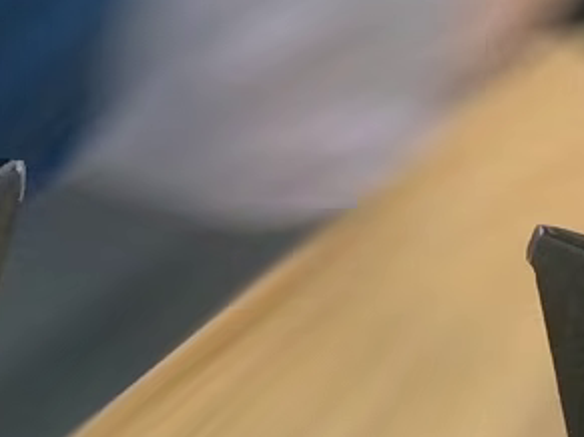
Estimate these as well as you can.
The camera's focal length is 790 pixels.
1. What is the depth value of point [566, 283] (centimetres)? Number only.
10.1
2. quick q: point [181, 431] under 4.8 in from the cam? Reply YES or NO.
NO
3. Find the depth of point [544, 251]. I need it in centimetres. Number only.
10.8
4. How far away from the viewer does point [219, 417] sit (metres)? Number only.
0.268
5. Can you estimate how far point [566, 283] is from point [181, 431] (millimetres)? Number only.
187
